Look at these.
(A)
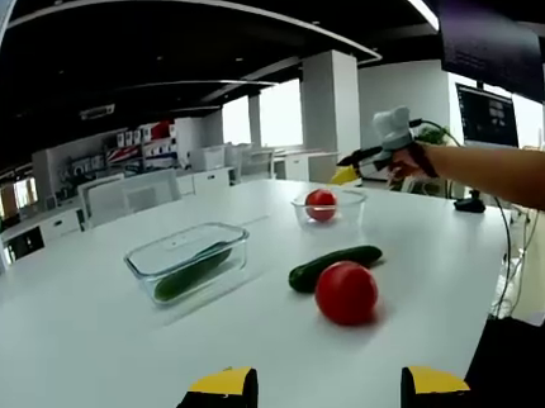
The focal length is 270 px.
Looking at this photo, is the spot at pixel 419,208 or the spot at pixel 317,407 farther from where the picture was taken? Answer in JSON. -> {"estimate": "spot at pixel 419,208"}
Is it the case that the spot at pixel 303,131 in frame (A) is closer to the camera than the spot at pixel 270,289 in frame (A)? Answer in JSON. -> {"estimate": false}
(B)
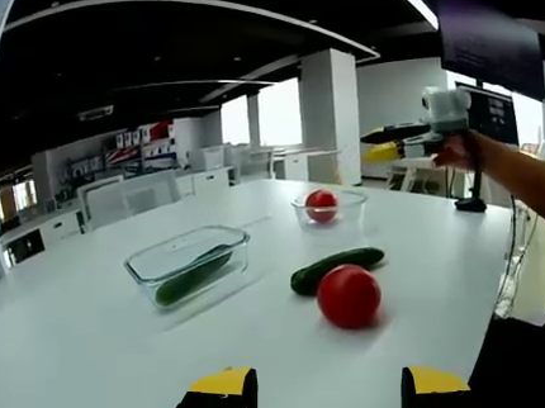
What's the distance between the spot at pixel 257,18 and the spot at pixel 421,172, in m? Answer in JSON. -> {"estimate_m": 2.95}
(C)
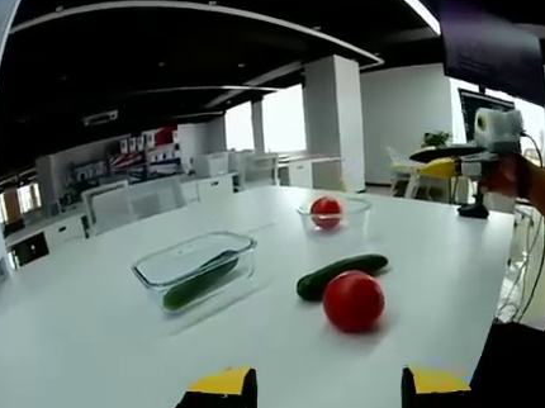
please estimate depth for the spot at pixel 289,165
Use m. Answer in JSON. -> {"estimate_m": 3.20}
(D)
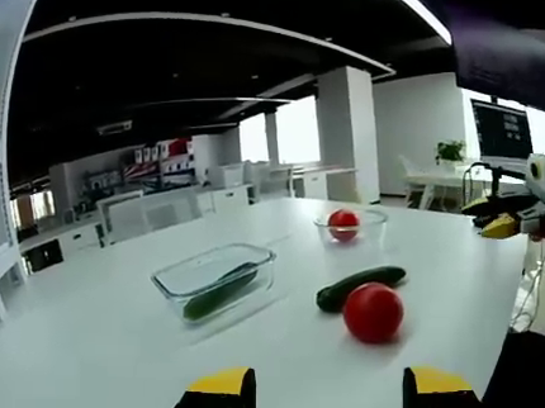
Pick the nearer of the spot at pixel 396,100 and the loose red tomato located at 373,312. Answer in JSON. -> {"estimate": "loose red tomato located at 373,312"}
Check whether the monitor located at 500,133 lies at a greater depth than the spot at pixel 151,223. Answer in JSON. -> {"estimate": false}
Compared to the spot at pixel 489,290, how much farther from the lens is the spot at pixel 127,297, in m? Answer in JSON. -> {"estimate_m": 0.19}
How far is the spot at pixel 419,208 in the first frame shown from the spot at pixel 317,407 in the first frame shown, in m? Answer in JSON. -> {"estimate_m": 0.64}
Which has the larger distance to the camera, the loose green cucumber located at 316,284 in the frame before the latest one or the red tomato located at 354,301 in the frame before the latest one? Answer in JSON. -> {"estimate": "loose green cucumber"}
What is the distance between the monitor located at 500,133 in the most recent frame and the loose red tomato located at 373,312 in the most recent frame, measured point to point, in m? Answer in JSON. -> {"estimate_m": 0.95}
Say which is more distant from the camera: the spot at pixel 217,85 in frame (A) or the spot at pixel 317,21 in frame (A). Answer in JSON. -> {"estimate": "spot at pixel 217,85 in frame (A)"}
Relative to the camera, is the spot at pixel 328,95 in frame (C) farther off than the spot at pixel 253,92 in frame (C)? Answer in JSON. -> {"estimate": false}
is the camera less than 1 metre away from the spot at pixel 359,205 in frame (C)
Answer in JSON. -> {"estimate": true}
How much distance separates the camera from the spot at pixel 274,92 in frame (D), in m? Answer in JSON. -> {"estimate_m": 5.23}
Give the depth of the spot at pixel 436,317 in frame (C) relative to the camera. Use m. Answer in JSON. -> {"estimate_m": 0.25}
